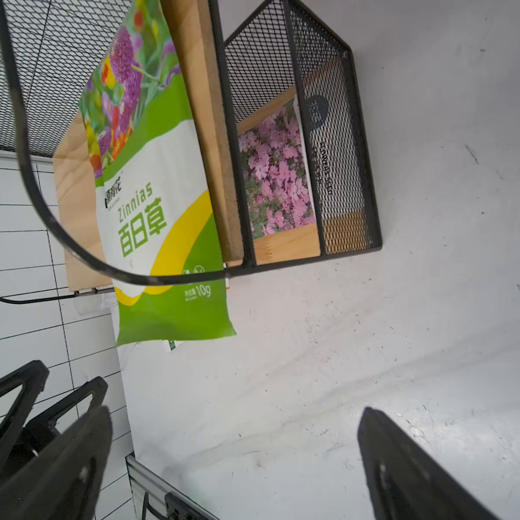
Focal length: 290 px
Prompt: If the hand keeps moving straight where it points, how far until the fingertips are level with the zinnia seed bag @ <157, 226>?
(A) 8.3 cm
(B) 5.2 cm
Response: (A) 8.3 cm

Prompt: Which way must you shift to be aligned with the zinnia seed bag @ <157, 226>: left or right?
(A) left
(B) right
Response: (A) left

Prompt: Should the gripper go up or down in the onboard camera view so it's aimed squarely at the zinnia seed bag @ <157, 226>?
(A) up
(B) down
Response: (A) up

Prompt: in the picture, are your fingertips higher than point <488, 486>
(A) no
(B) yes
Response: (B) yes

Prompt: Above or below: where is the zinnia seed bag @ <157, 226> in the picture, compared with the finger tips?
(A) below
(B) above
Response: (B) above

